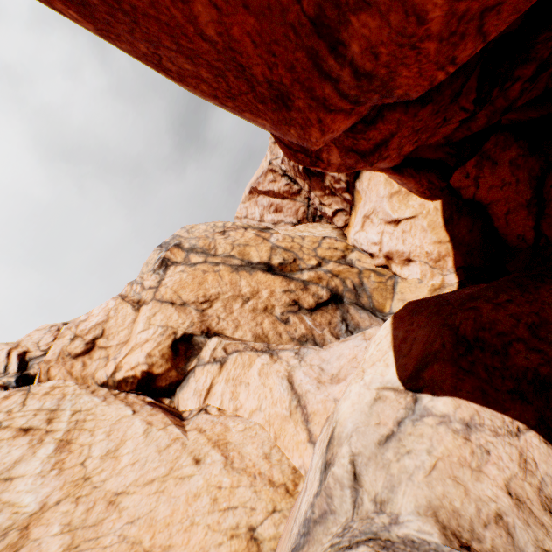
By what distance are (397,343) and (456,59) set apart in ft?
12.5

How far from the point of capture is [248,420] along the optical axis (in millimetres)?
10952

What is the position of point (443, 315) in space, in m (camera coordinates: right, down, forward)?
(2.59, 0.61, 4.32)

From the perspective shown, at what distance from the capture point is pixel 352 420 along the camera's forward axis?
13.6 ft

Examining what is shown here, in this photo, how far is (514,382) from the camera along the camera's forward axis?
384 centimetres

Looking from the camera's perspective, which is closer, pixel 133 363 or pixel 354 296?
pixel 133 363

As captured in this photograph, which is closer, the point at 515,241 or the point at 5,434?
the point at 5,434

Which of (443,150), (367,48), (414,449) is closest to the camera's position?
(367,48)

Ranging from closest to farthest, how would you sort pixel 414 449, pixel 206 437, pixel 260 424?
pixel 414 449 → pixel 206 437 → pixel 260 424

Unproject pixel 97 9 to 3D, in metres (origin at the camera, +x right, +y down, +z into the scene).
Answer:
(-1.39, -2.08, 2.17)

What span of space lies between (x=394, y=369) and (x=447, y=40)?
4002 millimetres

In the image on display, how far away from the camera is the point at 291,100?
2742 mm

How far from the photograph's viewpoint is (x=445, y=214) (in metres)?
17.7

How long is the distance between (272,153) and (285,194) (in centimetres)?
523

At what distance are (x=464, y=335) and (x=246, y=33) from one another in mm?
4488

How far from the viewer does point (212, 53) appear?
2.39 metres

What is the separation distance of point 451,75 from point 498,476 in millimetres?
4859

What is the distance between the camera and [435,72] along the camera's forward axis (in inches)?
88.6

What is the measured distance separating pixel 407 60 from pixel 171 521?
418 inches

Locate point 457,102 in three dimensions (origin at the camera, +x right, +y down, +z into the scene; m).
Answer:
(3.83, -3.65, 5.90)

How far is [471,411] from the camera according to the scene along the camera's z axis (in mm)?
3563

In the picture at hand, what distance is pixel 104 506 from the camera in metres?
8.32

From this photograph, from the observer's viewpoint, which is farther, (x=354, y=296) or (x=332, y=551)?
(x=354, y=296)
